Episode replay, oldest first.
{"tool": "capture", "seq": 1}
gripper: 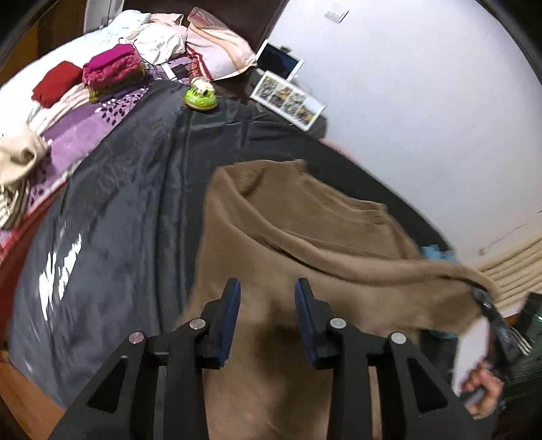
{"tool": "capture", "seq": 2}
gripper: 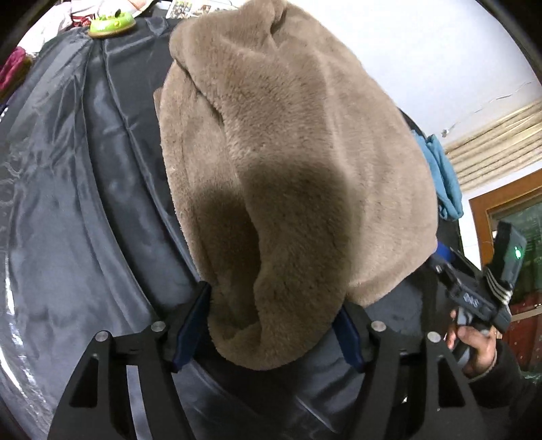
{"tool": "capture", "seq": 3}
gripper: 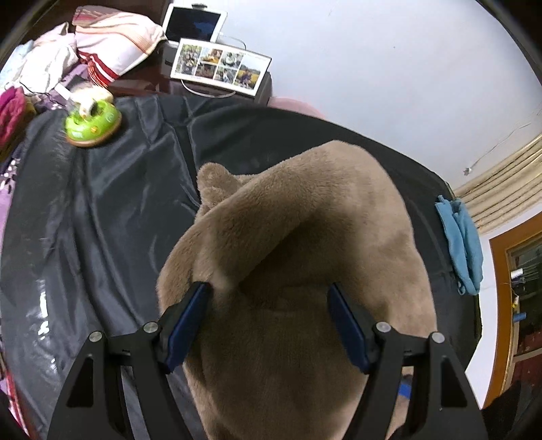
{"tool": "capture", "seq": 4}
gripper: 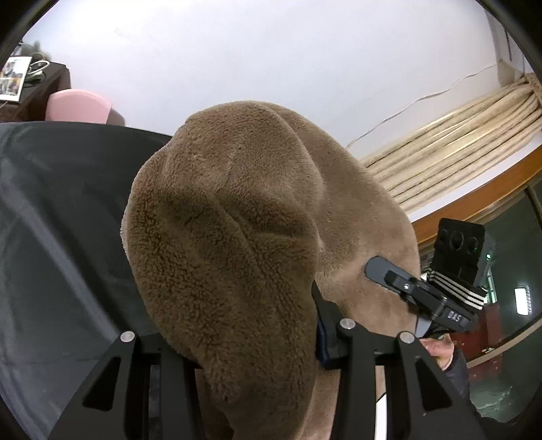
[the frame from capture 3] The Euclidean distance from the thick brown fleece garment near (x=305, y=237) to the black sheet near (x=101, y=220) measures 17.5 centimetres.
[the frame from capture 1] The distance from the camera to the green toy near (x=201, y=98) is 32.3 centimetres.
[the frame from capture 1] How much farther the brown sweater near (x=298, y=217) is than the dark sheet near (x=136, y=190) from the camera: 7.5 centimetres.
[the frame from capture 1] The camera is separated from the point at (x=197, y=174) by 29.8 centimetres.
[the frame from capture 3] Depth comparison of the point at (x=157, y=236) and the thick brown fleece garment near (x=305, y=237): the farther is the point at (x=157, y=236).
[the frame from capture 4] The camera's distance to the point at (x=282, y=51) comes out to 51.8 centimetres.
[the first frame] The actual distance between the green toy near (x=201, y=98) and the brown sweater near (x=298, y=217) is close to 28.7 centimetres.
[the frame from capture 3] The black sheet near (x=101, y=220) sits 14.5 centimetres from the camera.
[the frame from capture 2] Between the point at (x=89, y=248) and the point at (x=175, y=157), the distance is 8.1 centimetres.
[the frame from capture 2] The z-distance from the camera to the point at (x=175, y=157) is 9.9 centimetres.
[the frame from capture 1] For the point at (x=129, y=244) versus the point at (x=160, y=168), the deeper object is the point at (x=160, y=168).
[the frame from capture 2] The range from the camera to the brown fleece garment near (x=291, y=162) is 7.8 centimetres.
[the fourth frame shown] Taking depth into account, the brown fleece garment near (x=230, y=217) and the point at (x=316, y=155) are 7.9 centimetres apart.
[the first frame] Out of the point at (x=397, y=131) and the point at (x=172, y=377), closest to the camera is the point at (x=172, y=377).
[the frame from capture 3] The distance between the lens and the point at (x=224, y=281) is 10.7 centimetres.
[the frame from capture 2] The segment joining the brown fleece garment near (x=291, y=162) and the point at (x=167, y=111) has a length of 8.1 centimetres.
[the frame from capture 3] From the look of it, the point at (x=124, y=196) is 16.2 centimetres from the camera.
